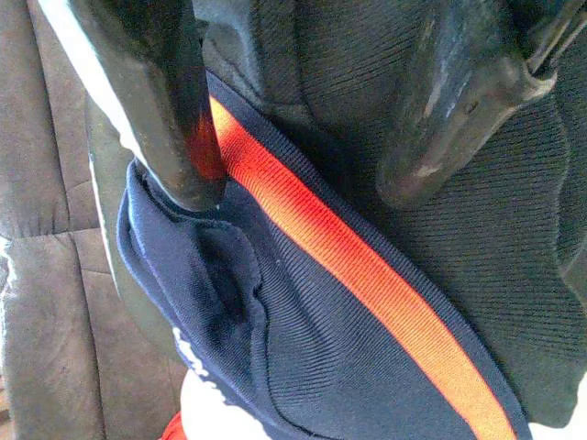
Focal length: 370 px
checking depth order, the navy cloth at (348, 302) or the spot at pixel (421, 38) nearer the camera?
Options: the spot at pixel (421, 38) | the navy cloth at (348, 302)
the spot at pixel (421, 38)
Camera distance of the spot at pixel (326, 127)?
Options: 5 cm | 10 cm
10 cm
quick check: the spot at pixel (62, 205) or the spot at pixel (301, 389) closer to cam?
Options: the spot at pixel (301, 389) | the spot at pixel (62, 205)
the spot at pixel (301, 389)
Distance of the spot at pixel (561, 338) from the lens?
Options: 19 cm | 10 cm
10 cm
Between the spot at pixel (572, 259) and the spot at pixel (49, 208), how much farther out is the latter?
Options: 79 cm | 197 cm | 125 cm
79 cm
